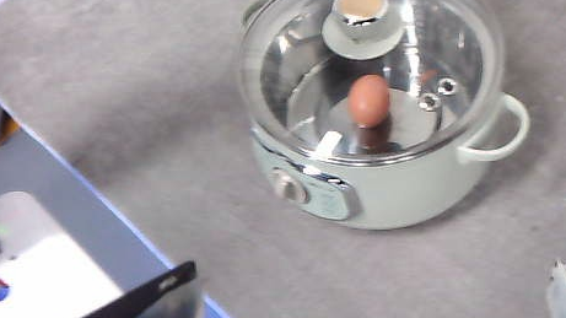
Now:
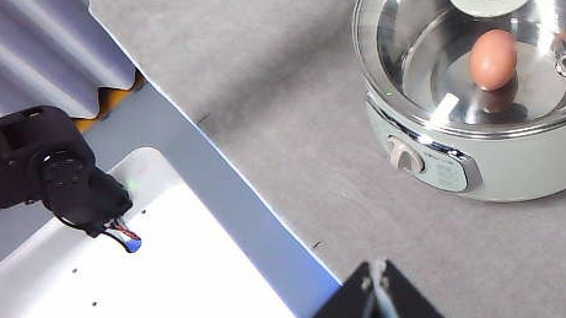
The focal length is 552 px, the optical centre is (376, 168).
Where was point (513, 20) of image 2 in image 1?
[386, 68]
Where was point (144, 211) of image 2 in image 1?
[14, 258]
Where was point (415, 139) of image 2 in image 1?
[300, 170]
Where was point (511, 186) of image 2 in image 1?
[388, 212]
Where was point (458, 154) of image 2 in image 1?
[339, 182]
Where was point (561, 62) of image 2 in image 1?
[423, 99]
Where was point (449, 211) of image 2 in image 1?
[334, 242]
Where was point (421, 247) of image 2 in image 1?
[308, 277]
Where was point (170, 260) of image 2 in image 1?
[39, 309]
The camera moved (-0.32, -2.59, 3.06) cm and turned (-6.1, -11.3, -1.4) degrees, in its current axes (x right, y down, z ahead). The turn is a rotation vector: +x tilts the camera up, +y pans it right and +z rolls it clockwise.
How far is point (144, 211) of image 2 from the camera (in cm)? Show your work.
Same point in image 1: (14, 258)
Lens distortion: small
Without the rotation = (14, 258) rotated by (6.1, 11.3, 1.4) degrees = (155, 186)
Disparity in y = 186 - 211 = -25 px
Pixels from centre = 186 - 168 = 18 px
Depth = (focal length × move down - pixels from centre × move ahead) / disparity = (552 × (-2.59) - 18 × 3.06) / (-25) = (-1429.68 - 55.08) / (-25) = -1484.76 / (-25) = 59.4 cm
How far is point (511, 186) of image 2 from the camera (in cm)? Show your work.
Same point in image 1: (388, 212)
Lens distortion: small
Without the rotation = (388, 212) rotated by (6.1, 11.3, 1.4) degrees = (498, 155)
Disparity in y = 155 - 186 = -31 px
Pixels from centre = 155 - 168 = -13 px
Depth = (focal length × move down - pixels from centre × move ahead) / disparity = (552 × (-2.59) - (-13) × 3.06) / (-31) = (-1429.68 - (-39.78)) / (-31) = -1389.9 / (-31) = 44.8 cm
